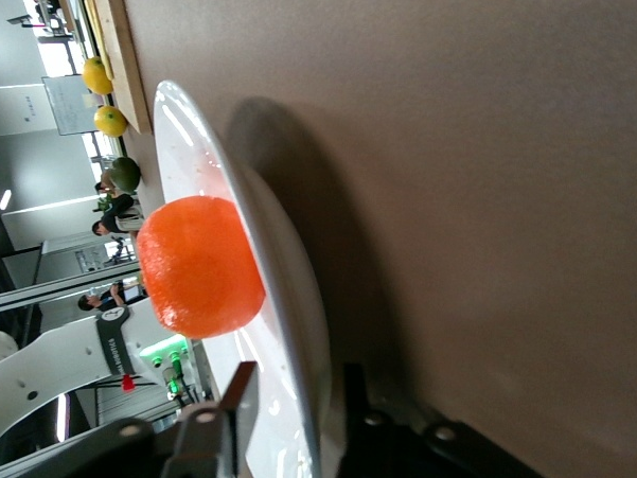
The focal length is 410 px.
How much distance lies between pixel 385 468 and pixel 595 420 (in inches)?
1.69

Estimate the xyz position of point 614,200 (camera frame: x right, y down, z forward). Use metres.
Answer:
(0.044, -0.006, 0.059)

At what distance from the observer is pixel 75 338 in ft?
2.270

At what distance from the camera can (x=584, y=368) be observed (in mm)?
70

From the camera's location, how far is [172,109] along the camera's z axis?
0.198 meters

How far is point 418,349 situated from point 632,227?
68 mm

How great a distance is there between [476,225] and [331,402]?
13.1 cm

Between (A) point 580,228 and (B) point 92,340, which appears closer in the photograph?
(A) point 580,228

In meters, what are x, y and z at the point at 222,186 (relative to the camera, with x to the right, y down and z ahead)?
(-0.053, -0.029, 0.227)

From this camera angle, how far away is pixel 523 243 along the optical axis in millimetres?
75

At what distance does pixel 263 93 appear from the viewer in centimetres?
17.2

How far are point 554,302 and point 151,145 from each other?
641 mm

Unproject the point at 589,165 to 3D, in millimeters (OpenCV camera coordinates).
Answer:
(41, -11, 61)

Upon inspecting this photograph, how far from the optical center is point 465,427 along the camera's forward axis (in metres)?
0.110

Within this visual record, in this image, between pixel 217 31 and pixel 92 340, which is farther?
pixel 92 340

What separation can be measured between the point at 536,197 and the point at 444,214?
2.4 cm

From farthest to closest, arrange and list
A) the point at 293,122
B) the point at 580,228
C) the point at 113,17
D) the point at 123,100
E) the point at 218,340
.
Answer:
1. the point at 123,100
2. the point at 113,17
3. the point at 218,340
4. the point at 293,122
5. the point at 580,228

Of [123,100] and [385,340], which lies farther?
[123,100]

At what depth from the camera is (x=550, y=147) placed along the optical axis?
2.60 inches

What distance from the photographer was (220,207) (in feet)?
0.667

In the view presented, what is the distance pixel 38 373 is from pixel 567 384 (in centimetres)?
78.5

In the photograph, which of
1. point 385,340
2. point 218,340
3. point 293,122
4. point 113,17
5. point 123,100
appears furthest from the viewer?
point 123,100

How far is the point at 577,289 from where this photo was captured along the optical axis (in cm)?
6.8
